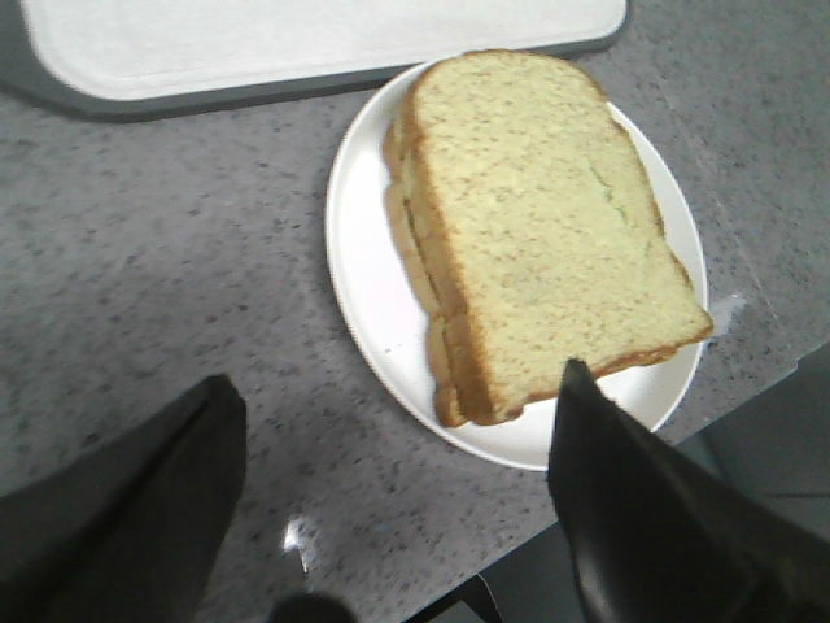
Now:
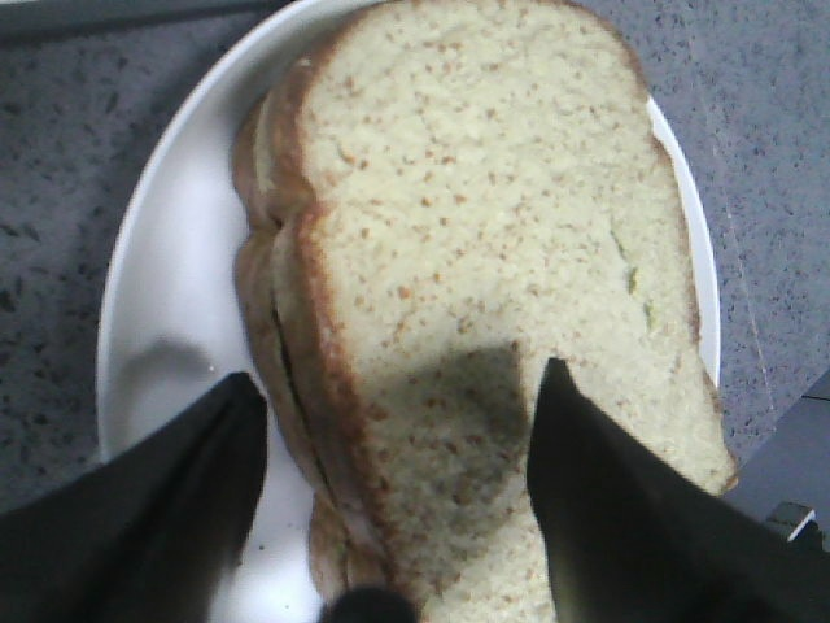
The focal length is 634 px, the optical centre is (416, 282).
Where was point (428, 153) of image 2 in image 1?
[476, 118]
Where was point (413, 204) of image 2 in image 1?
[469, 139]
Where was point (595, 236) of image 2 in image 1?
[579, 167]
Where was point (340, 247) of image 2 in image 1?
[433, 153]
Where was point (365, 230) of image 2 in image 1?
[445, 148]
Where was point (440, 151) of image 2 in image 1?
[482, 117]
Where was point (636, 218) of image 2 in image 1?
[606, 161]
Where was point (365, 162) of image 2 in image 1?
[444, 119]
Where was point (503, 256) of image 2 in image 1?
[521, 169]
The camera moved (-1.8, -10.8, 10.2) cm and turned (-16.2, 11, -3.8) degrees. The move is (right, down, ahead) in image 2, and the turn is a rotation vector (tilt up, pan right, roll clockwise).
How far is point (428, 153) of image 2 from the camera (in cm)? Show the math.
In image 1: (476, 118)
Lens distortion: small
Without the rotation = (476, 118) rotated by (16.2, -11, 3.8) degrees = (372, -94)
Disparity in y = -94 - 153 = -247 px
Pixels from centre = -94 - 282 = -376 px
Depth = (focal length · move down - pixels from centre · move ahead) / disparity = (634 · (-10.8) - (-376) · 10.2) / (-247) = (-6847.2 - (-3835.2)) / (-247) = -3012 / (-247) = 12.2 cm
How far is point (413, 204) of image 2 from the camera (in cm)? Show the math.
In image 1: (469, 139)
Lens distortion: small
Without the rotation = (469, 139) rotated by (16.2, -11, 3.8) degrees = (362, -69)
Disparity in y = -69 - 204 = -273 px
Pixels from centre = -69 - 282 = -351 px
Depth = (focal length · move down - pixels from centre · move ahead) / disparity = (634 · (-10.8) - (-351) · 10.2) / (-273) = (-6847.2 - (-3580.2)) / (-273) = -3267 / (-273) = 12.0 cm
